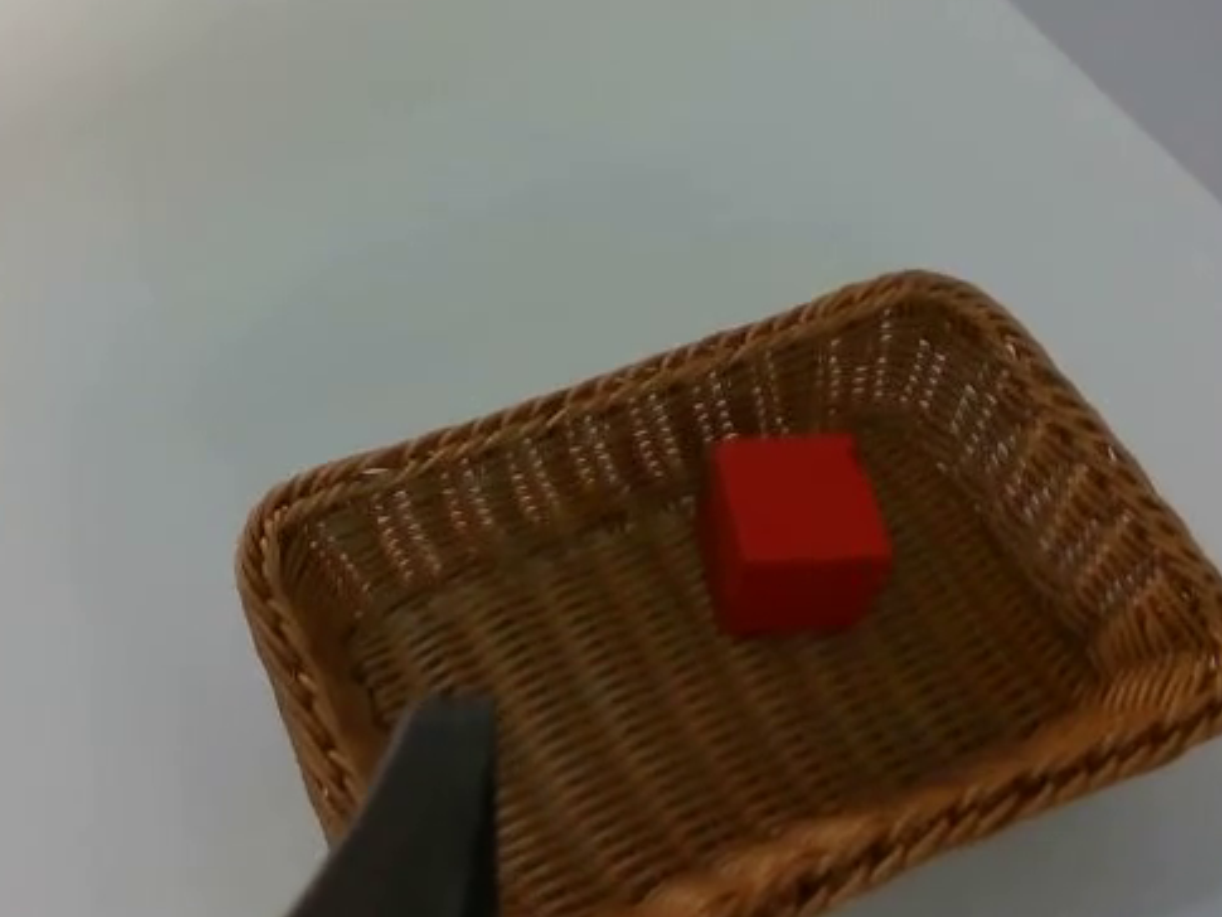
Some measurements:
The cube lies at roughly 494 mm from the camera.
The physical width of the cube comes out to 62 mm.
